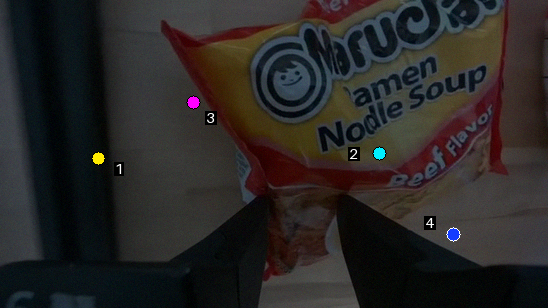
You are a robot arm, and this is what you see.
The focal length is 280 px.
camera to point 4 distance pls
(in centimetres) approximately 17.2 cm
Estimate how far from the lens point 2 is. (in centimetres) approximately 9.2 cm
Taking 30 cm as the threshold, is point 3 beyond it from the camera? no
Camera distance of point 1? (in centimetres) approximately 11.1 cm
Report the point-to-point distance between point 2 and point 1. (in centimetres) approximately 10.8 cm
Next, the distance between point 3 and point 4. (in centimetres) approximately 17.1 cm
